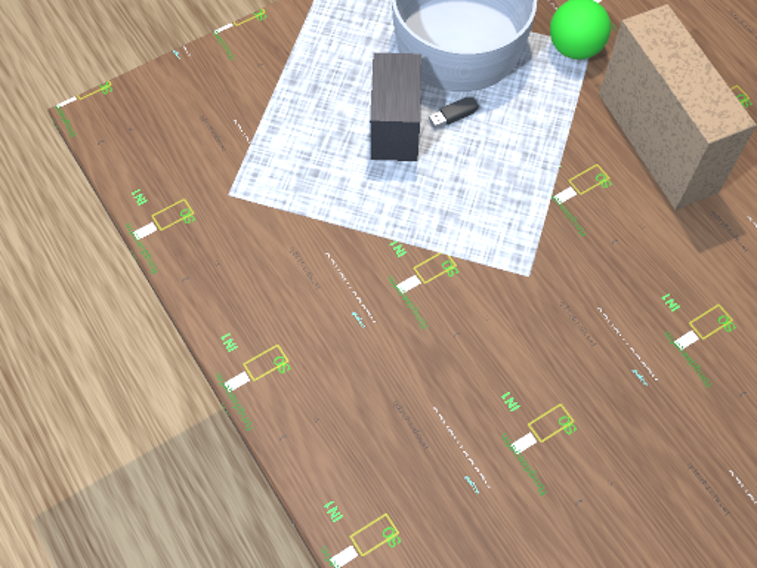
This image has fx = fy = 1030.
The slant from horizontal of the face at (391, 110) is 0°.
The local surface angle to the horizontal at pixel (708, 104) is 0°.
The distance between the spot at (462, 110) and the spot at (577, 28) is 0.129 metres.
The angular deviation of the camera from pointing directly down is 27°.
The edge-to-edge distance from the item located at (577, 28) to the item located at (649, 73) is 0.029 metres.
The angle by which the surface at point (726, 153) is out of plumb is 0°.
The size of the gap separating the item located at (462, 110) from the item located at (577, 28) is 0.094 metres.
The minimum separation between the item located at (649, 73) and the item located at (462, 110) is 0.116 metres.
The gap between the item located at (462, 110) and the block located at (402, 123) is 0.009 metres.
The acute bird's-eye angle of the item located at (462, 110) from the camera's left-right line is 28°.
